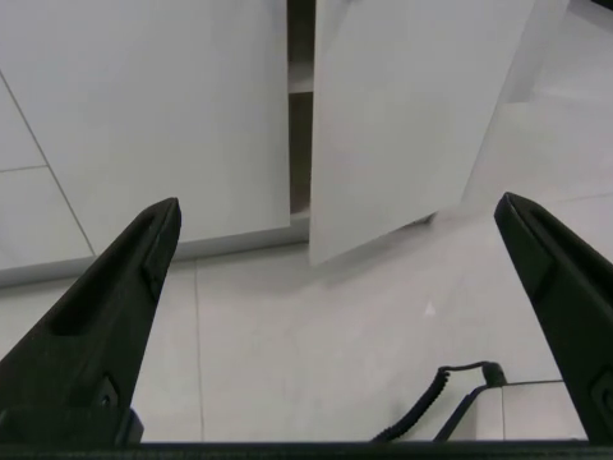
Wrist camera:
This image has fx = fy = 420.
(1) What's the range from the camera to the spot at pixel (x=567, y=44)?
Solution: Looks like 1.761 meters.
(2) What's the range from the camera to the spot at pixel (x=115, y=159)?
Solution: Looks like 0.681 meters.
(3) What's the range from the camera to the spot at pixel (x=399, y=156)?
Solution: Looks like 0.794 meters.
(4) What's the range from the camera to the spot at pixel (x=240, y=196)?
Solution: Looks like 0.781 meters.
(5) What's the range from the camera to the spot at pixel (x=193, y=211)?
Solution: Looks like 0.781 meters.
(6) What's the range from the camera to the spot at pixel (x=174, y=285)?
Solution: Looks like 0.877 meters.
